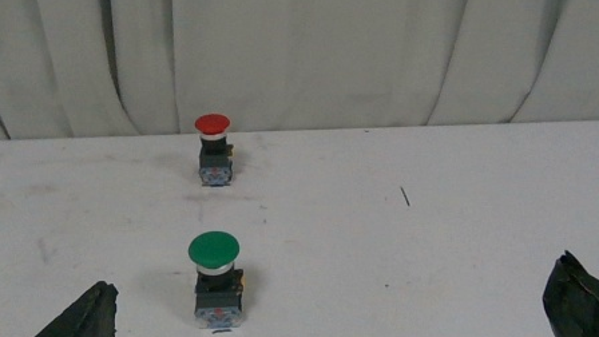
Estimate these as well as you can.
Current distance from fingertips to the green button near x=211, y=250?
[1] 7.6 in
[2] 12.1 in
2
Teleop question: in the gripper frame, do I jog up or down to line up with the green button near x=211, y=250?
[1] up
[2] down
2
